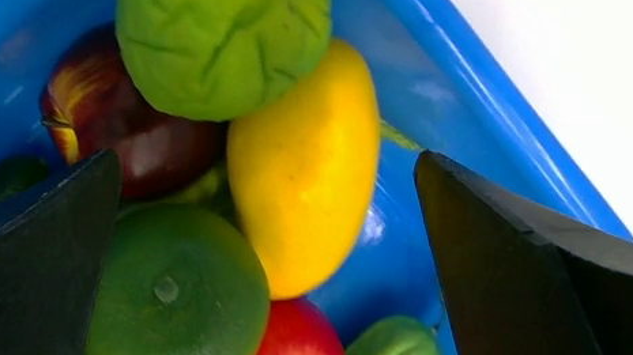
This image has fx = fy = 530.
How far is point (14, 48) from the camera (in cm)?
15.6
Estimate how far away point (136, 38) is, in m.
0.154
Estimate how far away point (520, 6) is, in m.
0.329
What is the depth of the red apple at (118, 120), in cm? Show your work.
Real size: about 6.8 cm
Edge pixels: (56, 65), (189, 182)
Size in pixels = sqrt((189 - 56)^2 + (182 - 65)^2) = 177 px
Depth = focal length * real size / size in pixels = 530 * 6.8 / 177 = 20.4 cm
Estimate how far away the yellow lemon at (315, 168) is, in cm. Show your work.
Real size: about 6.0 cm
Edge pixels: (228, 168), (376, 168)
Size in pixels = 376 - 228 = 148 px
Depth = focal length * real size / size in pixels = 530 * 6.0 / 148 = 21.5 cm
